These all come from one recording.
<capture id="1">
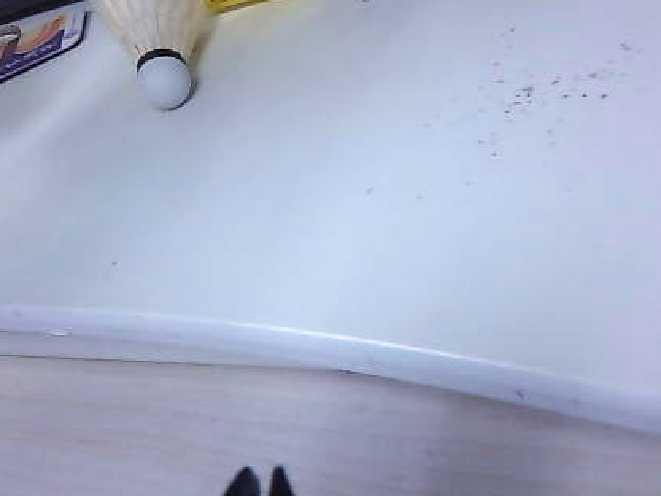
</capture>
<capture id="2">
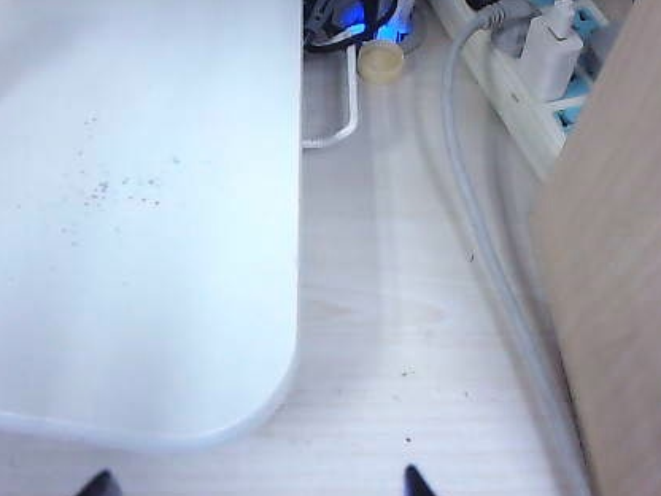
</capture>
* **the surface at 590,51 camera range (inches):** 18.1
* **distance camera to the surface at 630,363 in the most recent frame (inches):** 12.2
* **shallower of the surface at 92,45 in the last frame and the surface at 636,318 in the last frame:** surface at 636,318 in the last frame
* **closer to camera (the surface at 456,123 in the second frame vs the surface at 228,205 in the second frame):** surface at 228,205 in the second frame
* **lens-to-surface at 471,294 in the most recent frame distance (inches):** 15.9
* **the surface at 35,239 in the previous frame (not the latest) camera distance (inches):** 13.2
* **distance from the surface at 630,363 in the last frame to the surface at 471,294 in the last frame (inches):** 4.3
